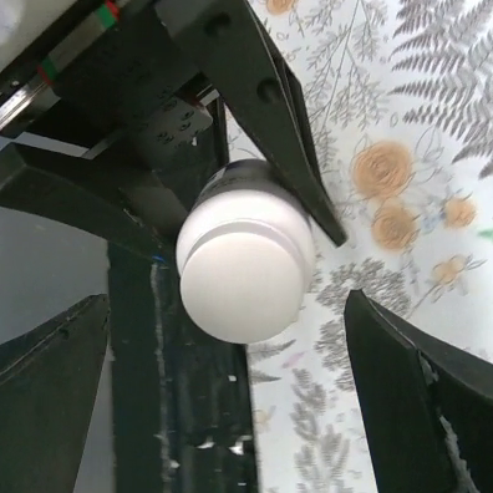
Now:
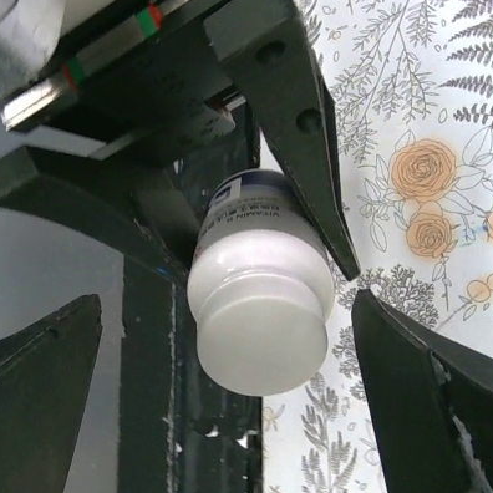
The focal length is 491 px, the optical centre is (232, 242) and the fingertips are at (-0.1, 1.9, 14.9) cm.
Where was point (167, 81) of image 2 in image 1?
[134, 71]
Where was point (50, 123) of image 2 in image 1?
[35, 129]
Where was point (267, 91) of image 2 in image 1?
[224, 65]
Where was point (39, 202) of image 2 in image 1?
[31, 198]
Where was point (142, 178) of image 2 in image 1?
[130, 177]
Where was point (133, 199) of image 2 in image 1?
[122, 193]
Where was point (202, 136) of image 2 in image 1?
[181, 132]
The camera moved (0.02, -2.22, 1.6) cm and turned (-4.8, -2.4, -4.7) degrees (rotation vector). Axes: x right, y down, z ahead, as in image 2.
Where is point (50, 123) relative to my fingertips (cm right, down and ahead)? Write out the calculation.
In image 1: (35, 129)
Lens distortion: small
Corrected for the turn = (35, 129) rotated by (4.8, 2.4, 4.7) degrees = (66, 72)
Shift in y = 72 - 123 = -51 px
Pixels from centre = 72 - 242 = -170 px
Depth = (focal length * move down - pixels from centre * move ahead) / shift = (491 * (-2.22) - (-170) * 1.6) / (-51) = (-1090.02 - (-272)) / (-51) = -818.02 / (-51) = 16.0 cm
Right of the camera = (x - centre x) * depth / focal length = (50 - 232) * 16.0 / 491 = -5.9 cm
Down from the camera = (y - centre y) * depth / focal length = (123 - 242) * 16.0 / 491 = -3.9 cm
From the fingertips = (right, down, depth) - fingertips = (-5.9, -3.9, 16.0) - (-0.1, 1.9, 14.9) = (-5.8, -5.8, 1.1) cm
Would the fingertips close on that exact spot? no
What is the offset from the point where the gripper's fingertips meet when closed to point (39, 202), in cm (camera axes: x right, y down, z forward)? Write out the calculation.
In image 1: (31, 198)
Lens distortion: small
Corrected for the turn = (31, 198) rotated by (4.8, 2.4, 4.7) degrees = (58, 142)
Shift in y = 142 - 202 = -60 px
Pixels from centre = 142 - 242 = -100 px
Depth = (focal length * move down - pixels from centre * move ahead) / shift = (491 * (-2.22) - (-100) * 1.6) / (-60) = (-1090.02 - (-160)) / (-60) = -930.02 / (-60) = 15.5 cm
Right of the camera = (x - centre x) * depth / focal length = (39 - 232) * 15.5 / 491 = -6.1 cm
Down from the camera = (y - centre y) * depth / focal length = (202 - 242) * 15.5 / 491 = -1.3 cm
From the fingertips = (right, down, depth) - fingertips = (-6.1, -1.3, 15.5) - (-0.1, 1.9, 14.9) = (-6.0, -3.2, 0.6) cm
Would the fingertips close on that exact spot? no
